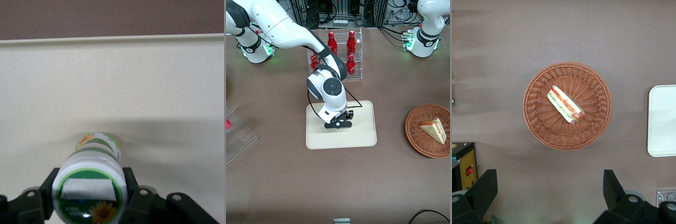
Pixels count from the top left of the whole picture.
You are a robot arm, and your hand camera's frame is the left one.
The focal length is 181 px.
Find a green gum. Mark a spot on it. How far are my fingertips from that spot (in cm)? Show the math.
Where the fingertips would meet: at (93, 174), depth ≈ 15.5 cm
Green gum: at (92, 159), depth ≈ 12.4 cm
Ahead = object depth - fingertip depth = 12.4 - 15.5 = -3.1 cm
Right of the fingertips ≈ 0.2 cm
Down from the fingertips ≈ -2.1 cm
Straight-line distance = √(ahead² + right² + down²) = √((-3.1)² + 0.2² + (-2.1)²) = 3.7 cm
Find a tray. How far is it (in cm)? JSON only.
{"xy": [163, 84], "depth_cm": 20.8}
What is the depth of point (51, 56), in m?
0.21
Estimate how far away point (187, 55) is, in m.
0.20
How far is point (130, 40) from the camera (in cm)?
20.1
